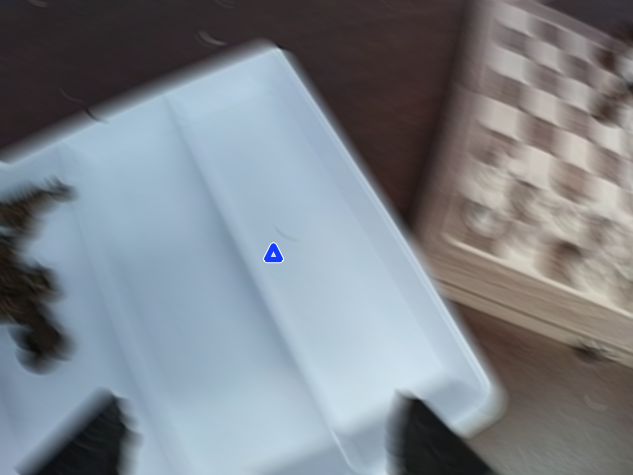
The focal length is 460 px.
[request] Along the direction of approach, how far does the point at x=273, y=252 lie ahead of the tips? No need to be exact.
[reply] 18cm
